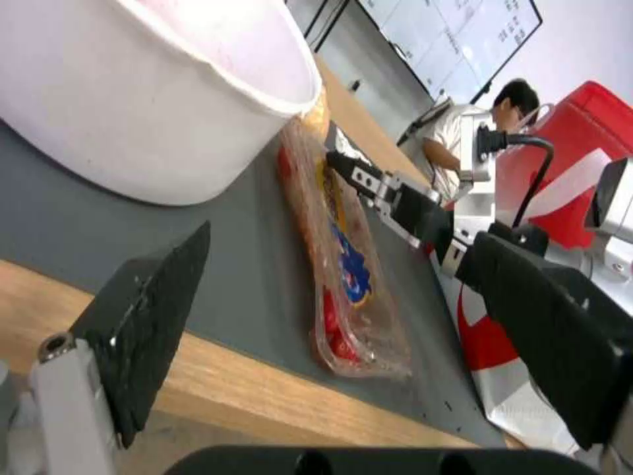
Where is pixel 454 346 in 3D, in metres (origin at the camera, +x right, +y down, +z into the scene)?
(0.194, 0.113, 0.447)

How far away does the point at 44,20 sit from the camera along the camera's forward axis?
0.129 metres

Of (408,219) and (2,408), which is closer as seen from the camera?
(2,408)

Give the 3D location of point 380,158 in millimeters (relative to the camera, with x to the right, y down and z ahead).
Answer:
(134, -129, 673)

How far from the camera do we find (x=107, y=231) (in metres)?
0.173

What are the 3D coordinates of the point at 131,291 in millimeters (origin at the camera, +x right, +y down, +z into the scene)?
(-47, 10, 80)

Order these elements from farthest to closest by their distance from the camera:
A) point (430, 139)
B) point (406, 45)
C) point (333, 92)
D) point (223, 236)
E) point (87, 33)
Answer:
point (406, 45) > point (430, 139) > point (333, 92) > point (223, 236) > point (87, 33)

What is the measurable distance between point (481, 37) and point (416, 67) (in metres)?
0.579

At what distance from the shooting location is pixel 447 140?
201.4 centimetres

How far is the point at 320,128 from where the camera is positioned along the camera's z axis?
1.294ft

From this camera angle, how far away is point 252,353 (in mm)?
203

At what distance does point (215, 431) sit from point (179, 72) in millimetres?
149

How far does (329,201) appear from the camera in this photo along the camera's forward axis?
30.3 centimetres

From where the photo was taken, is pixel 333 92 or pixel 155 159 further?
pixel 333 92

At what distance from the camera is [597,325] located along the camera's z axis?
2.84 inches

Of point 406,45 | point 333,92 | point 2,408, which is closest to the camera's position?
point 2,408

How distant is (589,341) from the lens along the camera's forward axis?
73 millimetres

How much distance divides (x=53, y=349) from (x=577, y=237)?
1.443ft

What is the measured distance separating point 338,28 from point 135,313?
3097mm

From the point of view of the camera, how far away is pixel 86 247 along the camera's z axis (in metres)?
0.161

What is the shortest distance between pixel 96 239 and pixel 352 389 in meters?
0.191

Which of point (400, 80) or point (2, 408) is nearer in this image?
point (2, 408)
